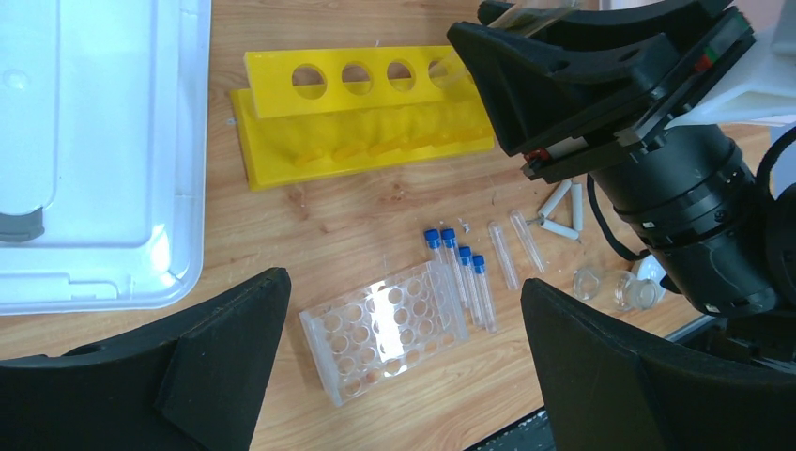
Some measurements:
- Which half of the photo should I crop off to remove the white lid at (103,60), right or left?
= left
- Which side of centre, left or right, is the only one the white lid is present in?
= left
